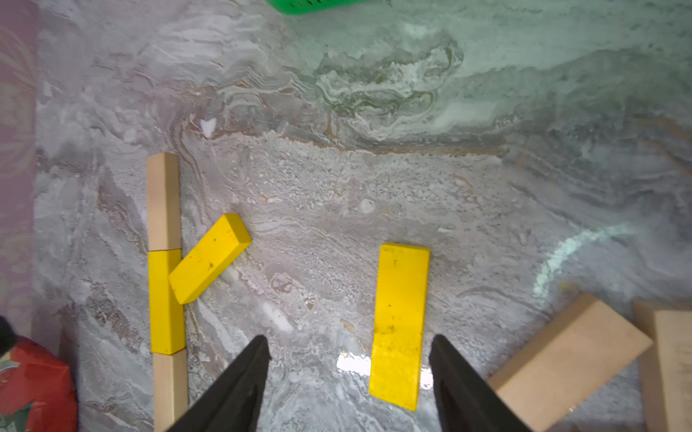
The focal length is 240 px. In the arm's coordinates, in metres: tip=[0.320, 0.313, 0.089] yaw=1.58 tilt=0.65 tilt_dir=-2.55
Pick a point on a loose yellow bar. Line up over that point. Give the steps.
Loose yellow bar: at (399, 321)
Going straight down, the gripper lands at: (386, 304)
Gap right in the image ≈ 0.008 m
Gap up in the image ≈ -0.009 m
Image right, in the arm's axes = (cos(yaw), sin(yaw)) = (cos(1.58), sin(1.58)) = (-0.009, 1.000)
Image up, in the arm's axes = (-sin(yaw), cos(yaw)) = (-1.000, -0.009)
Move = gap right × image right + gap up × image up = 0.008 × (-0.009, 1.000) + (-0.009) × (-1.000, -0.009) = (0.009, 0.008) m
Goal = tip + move = (0.320, 0.313) + (0.009, 0.008) = (0.329, 0.321) m
Length of the move = √(0.009² + 0.008²) = 0.012 m
Lined up before the move (within 0.02 m)? 0.012 < 0.02, so yes
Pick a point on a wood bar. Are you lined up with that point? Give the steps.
Wood bar: at (163, 202)
Going straight down, the gripper lands at: (386, 304)
Gap right in the image ≈ -0.217 m
Gap up in the image ≈ 0.068 m
Image right, in the arm's axes = (cos(yaw), sin(yaw)) = (cos(1.58), sin(1.58)) = (-0.009, 1.000)
Image up, in the arm's axes = (-sin(yaw), cos(yaw)) = (-1.000, -0.009)
Move = gap right × image right + gap up × image up = -0.217 × (-0.009, 1.000) + 0.068 × (-1.000, -0.009) = (-0.066, -0.218) m
Goal = tip + move = (0.320, 0.313) + (-0.066, -0.218) = (0.254, 0.095) m
Length of the move = √((-0.066)² + (-0.218)²) = 0.228 m
Lined up (within 0.02 m)? 0.228 ≥ 0.02, so no
